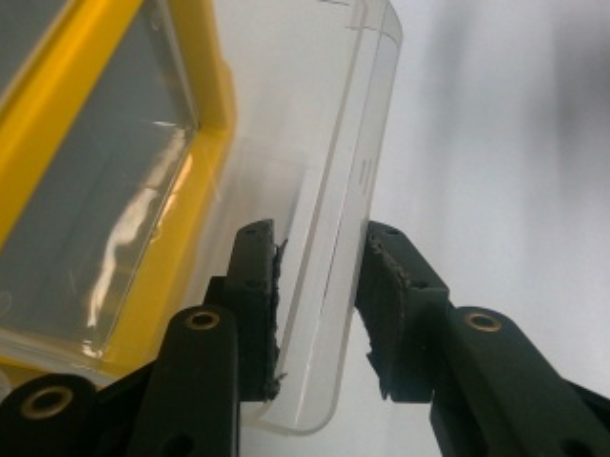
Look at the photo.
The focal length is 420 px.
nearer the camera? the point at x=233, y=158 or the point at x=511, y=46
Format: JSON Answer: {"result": "point at x=233, y=158"}
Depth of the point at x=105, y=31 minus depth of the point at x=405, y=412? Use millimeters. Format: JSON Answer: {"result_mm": -73}
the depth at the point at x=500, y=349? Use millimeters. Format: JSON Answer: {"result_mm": 66}
